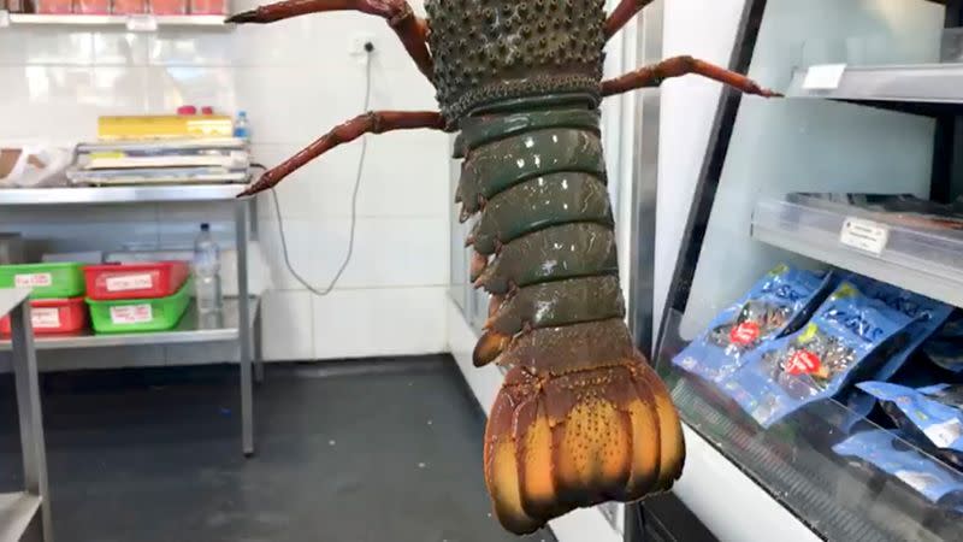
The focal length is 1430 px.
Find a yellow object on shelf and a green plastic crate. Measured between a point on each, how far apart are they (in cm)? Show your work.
Yellow object on shelf: at (164, 127), depth ≈ 479.1 cm
Green plastic crate: at (140, 312), depth ≈ 466.1 cm
Offset in the image plane ≈ 62.1 cm
Depth offset = 479.1 - 466.1 = 13.0 cm
Straight-line distance = sqrt(offset in the image plane^2 + depth offset^2) = sqrt(62.1^2 + 13.0^2) = 63.4 cm
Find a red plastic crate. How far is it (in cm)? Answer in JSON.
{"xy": [135, 280], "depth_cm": 465.5}
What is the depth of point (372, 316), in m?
5.52
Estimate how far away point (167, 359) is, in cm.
535.4
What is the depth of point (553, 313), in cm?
250.2
